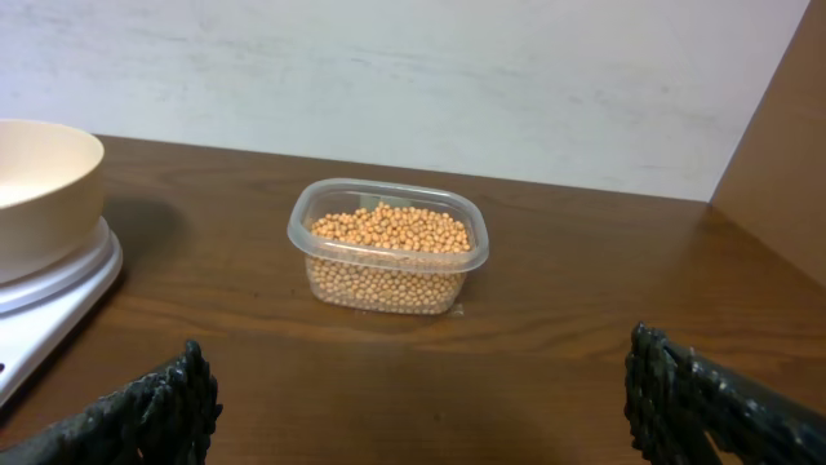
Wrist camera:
### The scale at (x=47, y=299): how far in front of the fingers, along the direction the hand points?
A) 5.4 cm B) 9.4 cm C) 16.3 cm
C)

### which way to nudge the arm for the bowl at (x=49, y=153), left or right
A) right B) left
B)

### Is the scale left or right of the robot hand?
A) right B) left
B)

### Would the gripper still be short of the bowl at (x=49, y=153) after advancing 20 cm in the direction it points?
A) Yes B) No
A)

